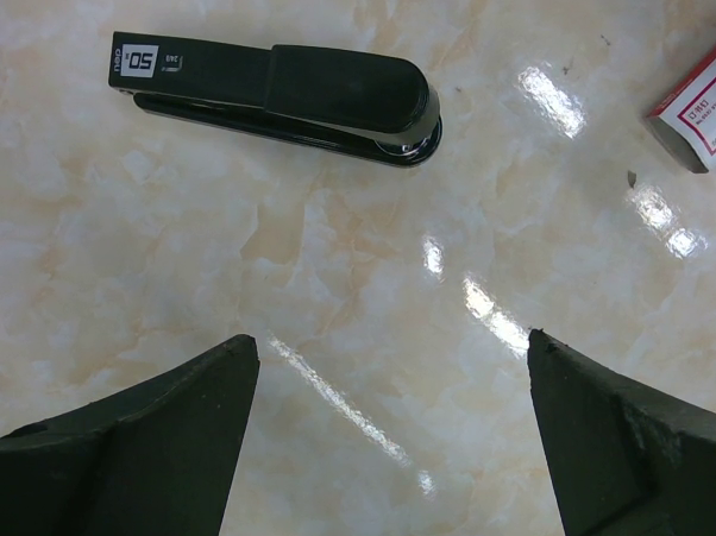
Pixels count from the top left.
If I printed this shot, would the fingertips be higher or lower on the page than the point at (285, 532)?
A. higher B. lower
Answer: A
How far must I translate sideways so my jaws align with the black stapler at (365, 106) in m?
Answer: left by 0.01 metres
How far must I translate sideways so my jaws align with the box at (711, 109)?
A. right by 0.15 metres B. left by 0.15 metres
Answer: A
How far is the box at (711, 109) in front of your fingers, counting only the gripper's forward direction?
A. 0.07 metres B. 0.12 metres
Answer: B
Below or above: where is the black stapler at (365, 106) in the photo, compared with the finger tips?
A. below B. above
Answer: B
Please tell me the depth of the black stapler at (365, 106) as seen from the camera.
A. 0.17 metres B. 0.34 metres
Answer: A
